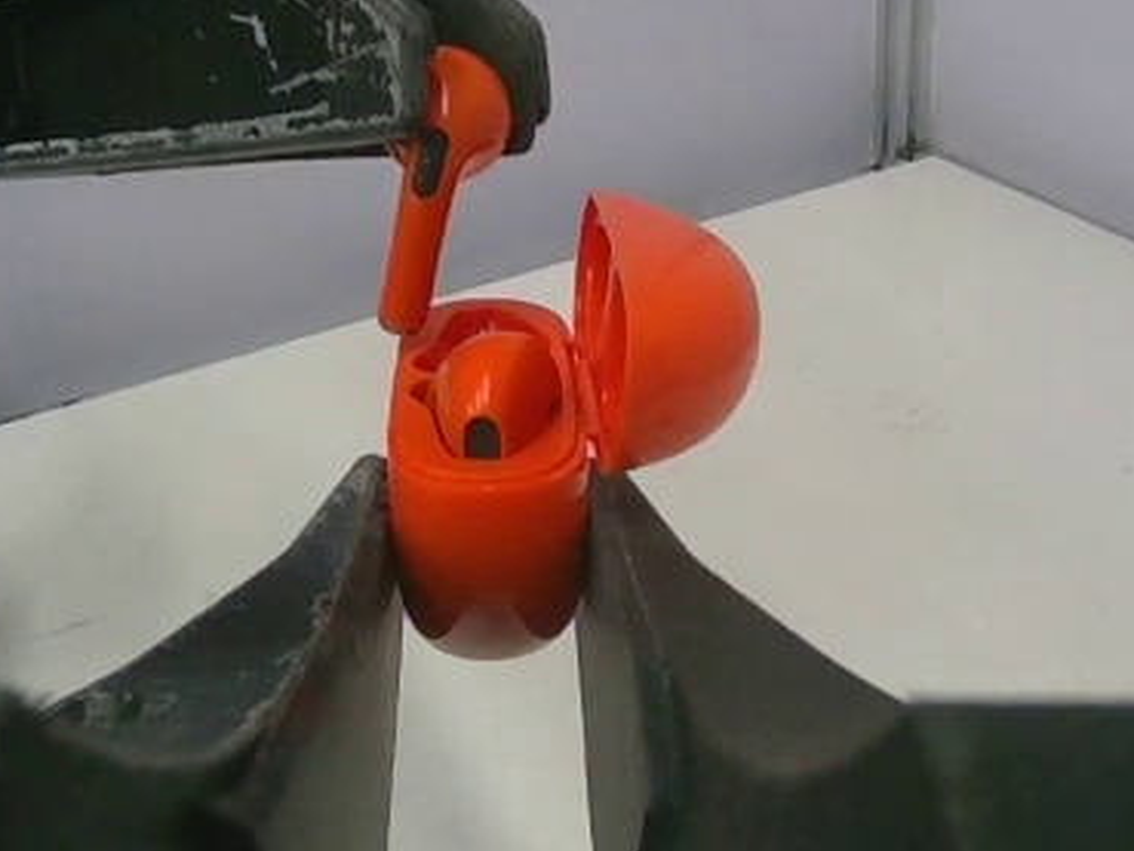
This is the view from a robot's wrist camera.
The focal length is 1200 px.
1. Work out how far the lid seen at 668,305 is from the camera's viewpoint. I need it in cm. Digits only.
11.4
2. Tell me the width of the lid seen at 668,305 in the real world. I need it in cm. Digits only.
1.9
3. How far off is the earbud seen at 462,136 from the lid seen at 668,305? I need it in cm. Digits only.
3.2
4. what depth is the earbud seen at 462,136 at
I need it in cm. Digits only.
13.1
